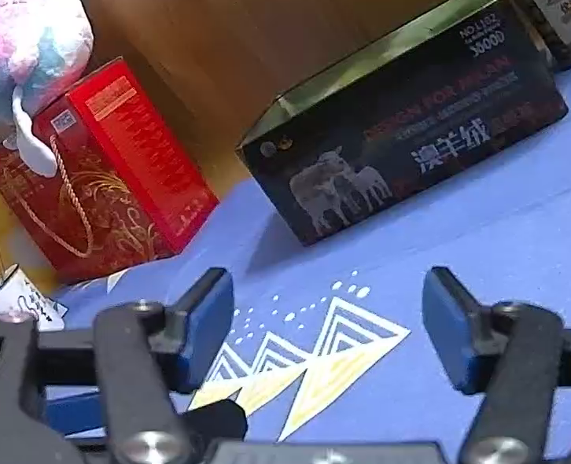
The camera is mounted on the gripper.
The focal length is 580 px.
Please tell me whether point (216,262) or point (362,120) is farther from the camera.
Answer: point (216,262)
I'm wondering how far point (318,23) is from point (362,120). I need it in metres.
Answer: roughly 0.216 m
What depth would a depth sensor at the camera report for point (313,276), in metres?
Answer: roughly 0.355 m
distance camera point (324,273)
I need it in metres.
Answer: roughly 0.348 m
